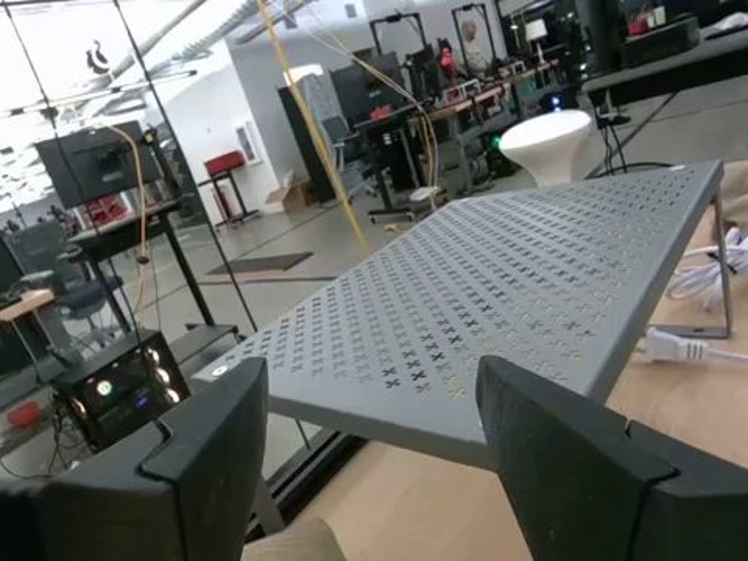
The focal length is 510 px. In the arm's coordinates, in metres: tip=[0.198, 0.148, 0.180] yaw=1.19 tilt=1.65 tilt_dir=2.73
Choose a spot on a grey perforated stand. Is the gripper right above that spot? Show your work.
Grey perforated stand: pixel (505, 304)
Where the gripper would land: below the picture
Gap right in the picture: about 0.066 m
Gap up in the picture: about 0.141 m
Picture right, in the arm's axes = (cos(yaw), sin(yaw)) = (cos(1.19), sin(1.19)) = (0.372, 0.928)
Picture up, in the arm's axes = (-sin(yaw), cos(yaw)) = (-0.928, 0.372)
Move = gap right * picture right + gap up * picture up = 0.066 * (0.372, 0.928) + 0.141 * (-0.928, 0.372) = (-0.106, 0.114) m
New position = tip + move = (0.198, 0.148) + (-0.106, 0.114) = (0.092, 0.262) m
Distance to move = sqrt((-0.106)^2 + 0.114^2) = 0.156 m
Lined up (within 0.02 m)? 0.156 >= 0.02, so no
